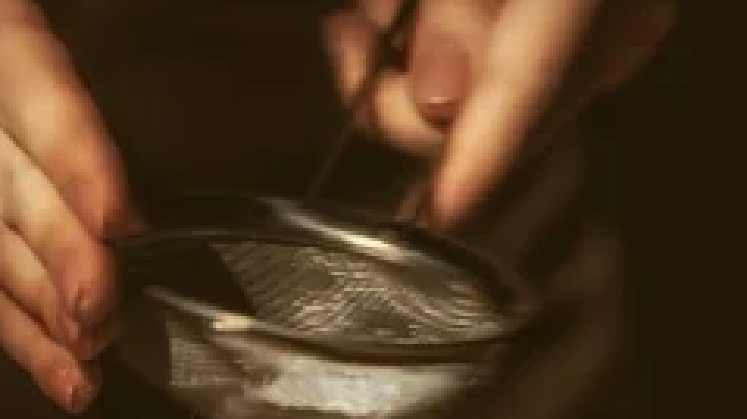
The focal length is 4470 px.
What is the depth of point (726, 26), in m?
1.573
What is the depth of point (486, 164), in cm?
115.8
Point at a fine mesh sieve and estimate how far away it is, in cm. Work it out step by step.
Pixel: (310, 317)
Endpoints: (126, 298), (529, 333)
Size in pixels = sqrt((529 - 126)^2 + (333 - 298)^2) = 405 px
Actual size ≈ 10.4 cm
Depth = focal length * actual size / size in pixels = 4470 * 10.4 / 405 = 114.8 cm
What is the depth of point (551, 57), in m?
1.164
